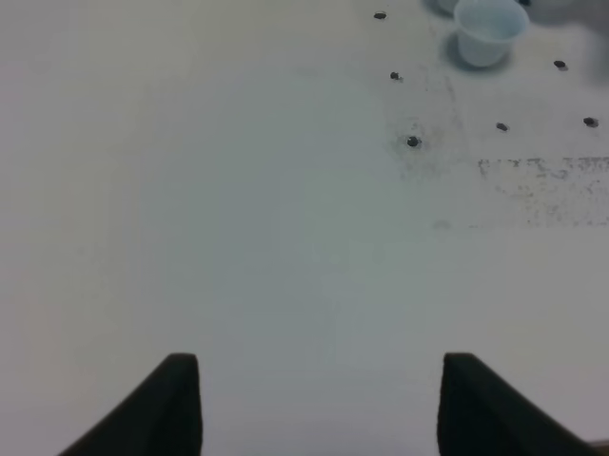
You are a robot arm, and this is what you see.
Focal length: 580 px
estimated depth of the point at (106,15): 449 millimeters.
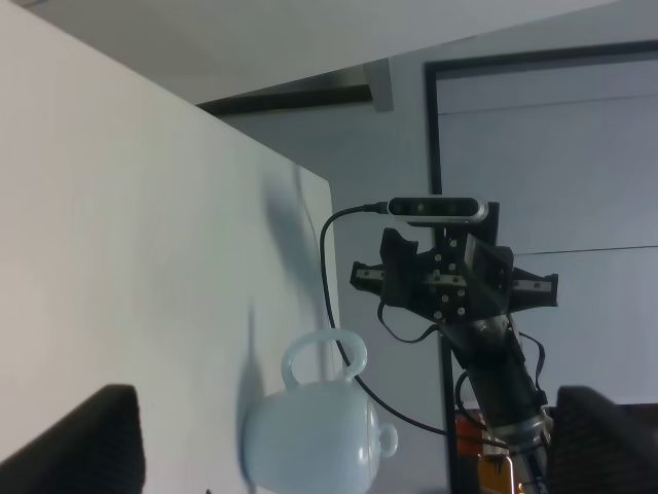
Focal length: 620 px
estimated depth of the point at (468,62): 1278 millimeters.
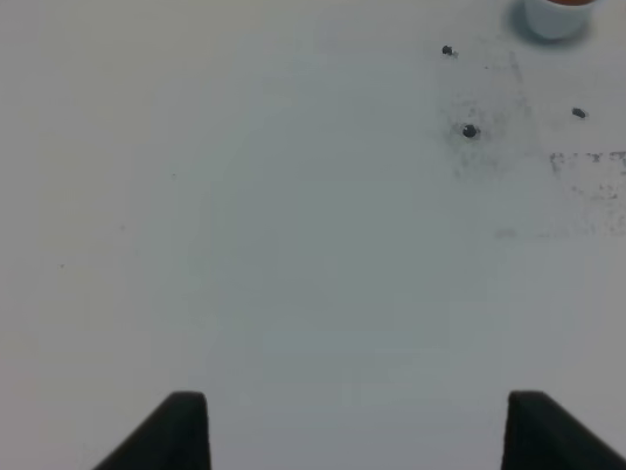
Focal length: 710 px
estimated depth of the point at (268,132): 378 millimeters.
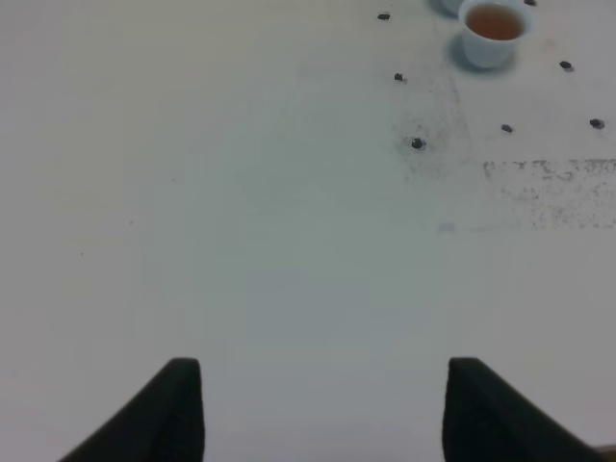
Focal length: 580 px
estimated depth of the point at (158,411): 95 millimeters.
